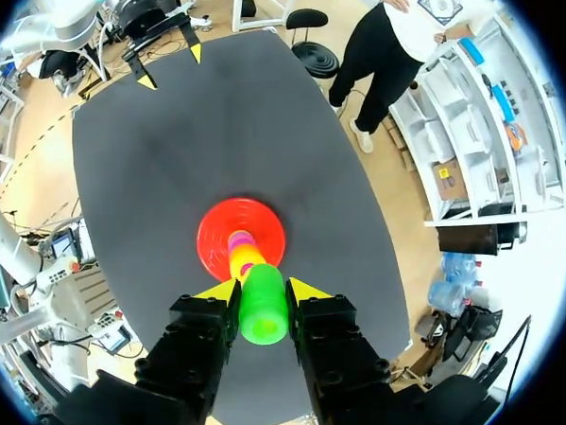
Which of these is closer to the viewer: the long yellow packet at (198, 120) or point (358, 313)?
not in view

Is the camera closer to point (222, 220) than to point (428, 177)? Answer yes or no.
yes

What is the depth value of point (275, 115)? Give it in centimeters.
approx. 41.7 cm

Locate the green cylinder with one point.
(264, 309)

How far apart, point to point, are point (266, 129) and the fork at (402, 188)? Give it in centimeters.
can't see any fork

